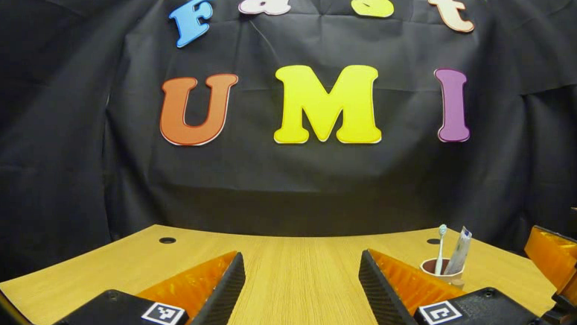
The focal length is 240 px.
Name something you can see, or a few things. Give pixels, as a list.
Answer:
- toothpaste (458,250)

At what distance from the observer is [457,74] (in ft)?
1.617

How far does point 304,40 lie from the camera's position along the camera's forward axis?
1.734ft

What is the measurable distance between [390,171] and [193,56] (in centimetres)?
63.2

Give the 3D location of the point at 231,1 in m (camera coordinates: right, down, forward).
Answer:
(-0.181, -0.536, 0.540)

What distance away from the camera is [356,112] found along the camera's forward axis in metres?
0.539

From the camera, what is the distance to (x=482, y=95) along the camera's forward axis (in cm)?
48.0

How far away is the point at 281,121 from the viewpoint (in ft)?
1.841

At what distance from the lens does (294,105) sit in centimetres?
55.3

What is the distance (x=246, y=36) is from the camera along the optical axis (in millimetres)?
548

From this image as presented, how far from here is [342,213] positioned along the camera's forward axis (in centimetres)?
57.4

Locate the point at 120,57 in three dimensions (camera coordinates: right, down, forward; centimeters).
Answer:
(-56.6, -39.1, 57.1)

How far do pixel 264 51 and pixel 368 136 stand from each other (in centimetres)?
35.7

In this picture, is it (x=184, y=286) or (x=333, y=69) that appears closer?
(x=184, y=286)

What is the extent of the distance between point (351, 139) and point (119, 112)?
2.283 feet

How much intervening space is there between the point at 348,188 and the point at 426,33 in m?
0.544
